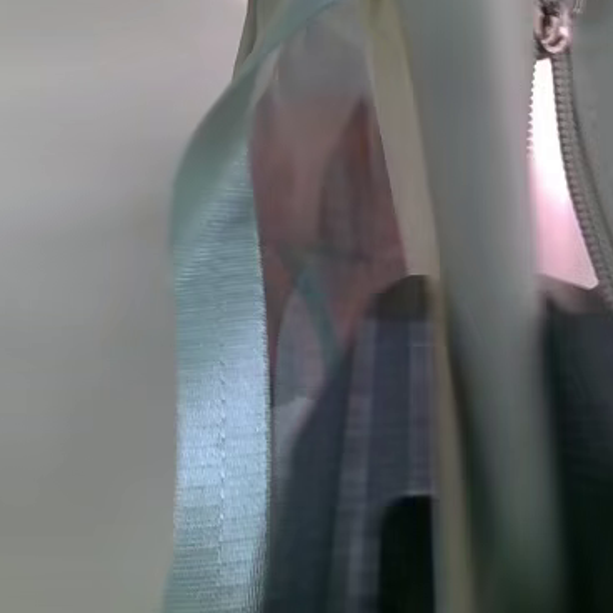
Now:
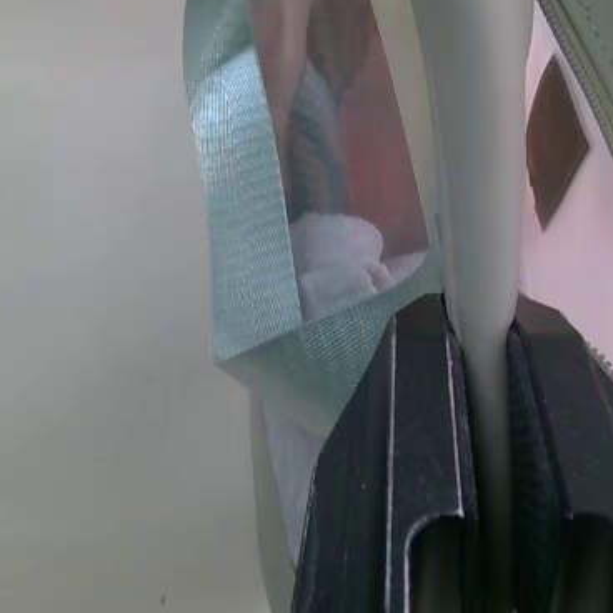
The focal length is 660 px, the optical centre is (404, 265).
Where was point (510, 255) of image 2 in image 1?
moved
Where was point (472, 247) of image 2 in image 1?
moved
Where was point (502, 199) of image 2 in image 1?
moved
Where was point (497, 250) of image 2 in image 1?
moved
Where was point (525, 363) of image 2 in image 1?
on the gripper
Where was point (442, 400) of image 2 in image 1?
on the gripper
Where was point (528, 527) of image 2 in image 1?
on the gripper
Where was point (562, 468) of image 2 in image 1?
on the gripper
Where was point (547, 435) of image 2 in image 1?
on the gripper
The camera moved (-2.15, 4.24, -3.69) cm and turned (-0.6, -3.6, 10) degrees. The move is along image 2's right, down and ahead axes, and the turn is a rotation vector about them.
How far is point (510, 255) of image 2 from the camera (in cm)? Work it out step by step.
Match in image 1: it moved, so can't triangulate
Estimated depth ≈ 8.1 cm
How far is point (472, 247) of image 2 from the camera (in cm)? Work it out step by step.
Match in image 1: it moved, so can't triangulate
Estimated depth ≈ 8.1 cm
